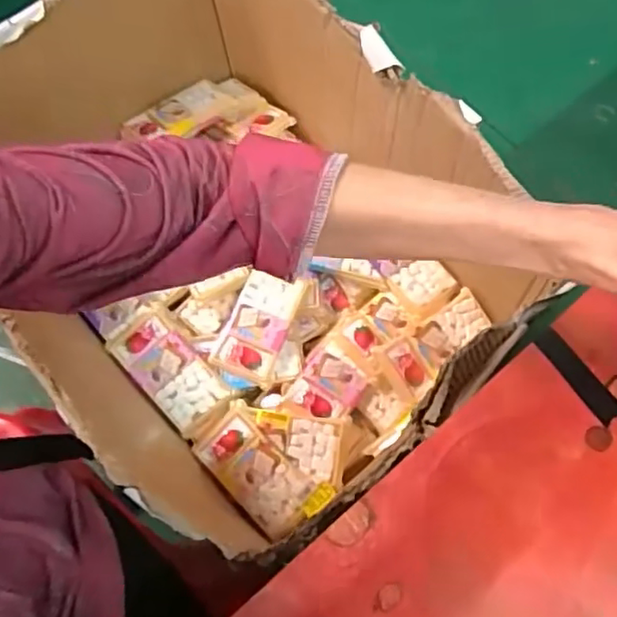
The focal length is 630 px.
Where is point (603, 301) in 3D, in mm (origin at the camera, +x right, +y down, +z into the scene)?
(195, -4, 404)

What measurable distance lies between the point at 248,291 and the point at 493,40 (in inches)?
46.14

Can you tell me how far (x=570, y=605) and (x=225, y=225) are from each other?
0.928 ft

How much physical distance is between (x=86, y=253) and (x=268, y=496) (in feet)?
1.408

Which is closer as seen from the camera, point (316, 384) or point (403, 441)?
point (403, 441)

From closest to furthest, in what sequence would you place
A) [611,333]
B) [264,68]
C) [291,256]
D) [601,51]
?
[291,256], [611,333], [264,68], [601,51]

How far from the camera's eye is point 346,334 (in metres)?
0.717

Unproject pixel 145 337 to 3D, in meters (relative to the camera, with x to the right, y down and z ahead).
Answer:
(-0.182, 0.032, 0.711)

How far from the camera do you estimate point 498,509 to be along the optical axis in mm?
364

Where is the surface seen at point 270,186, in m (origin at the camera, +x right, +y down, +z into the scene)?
(-0.020, -0.063, 0.321)

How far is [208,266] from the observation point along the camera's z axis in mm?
371

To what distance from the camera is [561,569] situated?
351 millimetres

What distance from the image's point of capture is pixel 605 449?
374 millimetres

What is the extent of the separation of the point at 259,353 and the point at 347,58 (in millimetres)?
336

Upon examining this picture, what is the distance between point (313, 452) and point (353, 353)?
11.6 cm

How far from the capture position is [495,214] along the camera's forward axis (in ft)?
0.955

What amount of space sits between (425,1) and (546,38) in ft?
1.057

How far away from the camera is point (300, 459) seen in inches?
26.86

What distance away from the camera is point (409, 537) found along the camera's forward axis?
0.367 m

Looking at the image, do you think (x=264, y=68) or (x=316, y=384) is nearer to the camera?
(x=316, y=384)

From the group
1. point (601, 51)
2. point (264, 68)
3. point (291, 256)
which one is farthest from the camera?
point (601, 51)

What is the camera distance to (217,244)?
35.2cm
